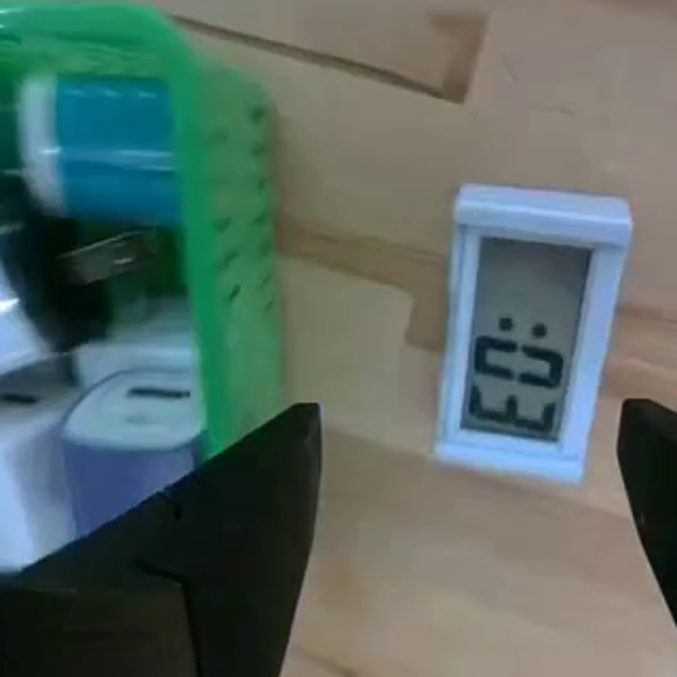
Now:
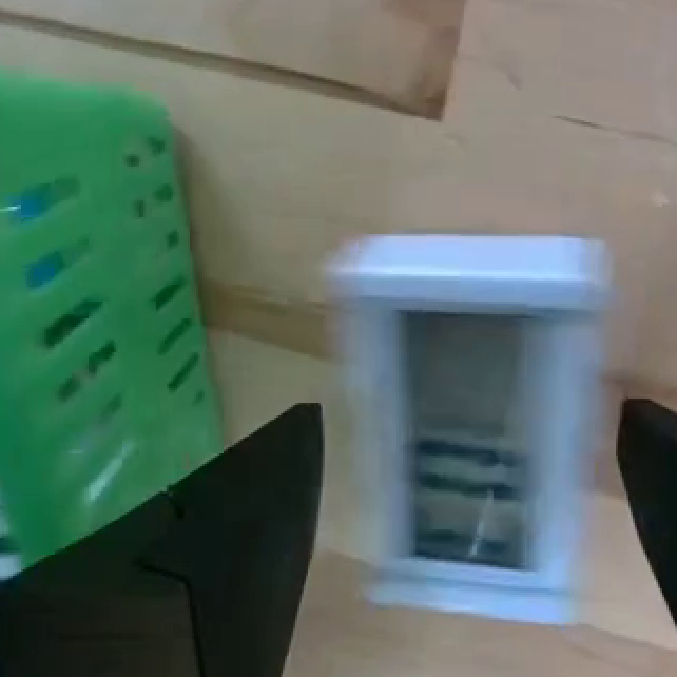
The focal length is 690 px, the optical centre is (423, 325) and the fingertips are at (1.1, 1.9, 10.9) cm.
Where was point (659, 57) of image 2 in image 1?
[613, 68]
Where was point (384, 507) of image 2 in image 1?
[453, 386]
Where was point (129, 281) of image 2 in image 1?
[242, 210]
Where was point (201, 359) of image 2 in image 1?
[277, 274]
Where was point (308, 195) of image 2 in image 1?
[365, 153]
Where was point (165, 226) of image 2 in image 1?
[258, 173]
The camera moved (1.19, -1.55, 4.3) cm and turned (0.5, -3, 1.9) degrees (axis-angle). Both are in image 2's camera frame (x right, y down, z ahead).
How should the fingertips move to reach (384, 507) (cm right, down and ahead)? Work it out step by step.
Same point in image 1: (453, 386)
Lens distortion: small
Corrected for the turn = (453, 386) rotated by (-0.5, 3, -1.9) degrees = (491, 391)
Parallax in y = 391 - 507 = -116 px
Pixels from centre = 391 - 325 = 66 px
Depth = (focal length · move down - pixels from centre · move ahead) / parallax = (690 · (-1.55) - 66 · 4.3) / (-116) = (-1069.5 - 283.8) / (-116) = -1353.3 / (-116) = 11.7 cm
Right of the camera = (x - centre x) · depth / focal length = (384 - 423) · 11.7 / 690 = -0.7 cm
Down from the camera = (y - centre y) · depth / focal length = (507 - 325) · 11.7 / 690 = 3.1 cm
From the fingertips = (right, down, depth) - fingertips = (-0.7, 3.1, 11.7) - (1.1, 1.9, 10.9) = (-1.8, 1.2, 0.8) cm
Between the fingers? maybe
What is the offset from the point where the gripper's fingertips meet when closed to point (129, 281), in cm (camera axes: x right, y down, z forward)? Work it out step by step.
Same point in image 1: (242, 210)
Lens distortion: small
Corrected for the turn = (242, 210) rotated by (-0.5, 3, -1.9) degrees = (277, 223)
Parallax in x = 277 - 129 = 148 px
Pixels from centre = 277 - 423 = -146 px
Depth = (focal length · move right - pixels from centre · move ahead) / parallax = (690 · 1.19 - (-146) · 4.3) / 148 = (821.1 - (-627.8)) / 148 = 1448.9 / 148 = 9.8 cm
Right of the camera = (x - centre x) · depth / focal length = (129 - 423) · 9.8 / 690 = -4.2 cm
Down from the camera = (y - centre y) · depth / focal length = (281 - 325) · 9.8 / 690 = -0.6 cm
From the fingertips = (right, down, depth) - fingertips = (-4.2, -0.6, 9.8) - (1.1, 1.9, 10.9) = (-5.3, -2.5, -1.1) cm
Between the fingers? no
